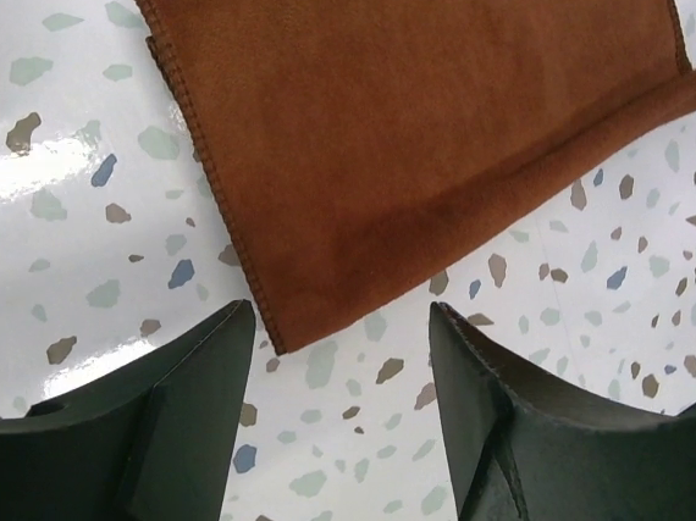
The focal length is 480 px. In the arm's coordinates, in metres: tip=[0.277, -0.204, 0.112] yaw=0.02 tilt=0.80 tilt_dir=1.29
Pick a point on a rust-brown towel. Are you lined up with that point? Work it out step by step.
Rust-brown towel: pixel (388, 94)
Going straight down, the gripper lands at: (295, 267)
Offset right in the image ≈ 0.050 m
Offset up in the image ≈ 0.086 m
Image right, in the arm's axes = (cos(yaw), sin(yaw)) = (cos(0.02), sin(0.02)) = (1.000, 0.020)
Image up, in the arm's axes = (-sin(yaw), cos(yaw)) = (-0.020, 1.000)
Move = offset right × image right + offset up × image up = 0.050 × (1.000, 0.020) + 0.086 × (-0.020, 1.000) = (0.048, 0.087) m
Goal = tip + move = (0.277, -0.204) + (0.048, 0.087) = (0.325, -0.117) m
Distance to move = √(0.048² + 0.087²) = 0.099 m
Lined up (within 0.02 m)? 0.099 ≥ 0.02, so no
